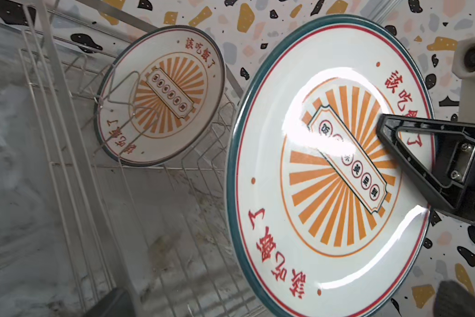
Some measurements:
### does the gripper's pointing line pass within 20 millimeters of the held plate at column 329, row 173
No

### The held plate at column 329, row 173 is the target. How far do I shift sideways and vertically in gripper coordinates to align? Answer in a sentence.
The in-plane displacement from the gripper axis to the held plate at column 329, row 173 amounts to 2.9 centimeters right and 2.4 centimeters down.

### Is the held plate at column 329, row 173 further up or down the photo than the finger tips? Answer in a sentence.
The held plate at column 329, row 173 is further up in the photo.

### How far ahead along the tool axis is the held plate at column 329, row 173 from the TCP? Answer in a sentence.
In the pointing direction, the distance still to close between the jaws and the held plate at column 329, row 173 is 9.8 centimeters.

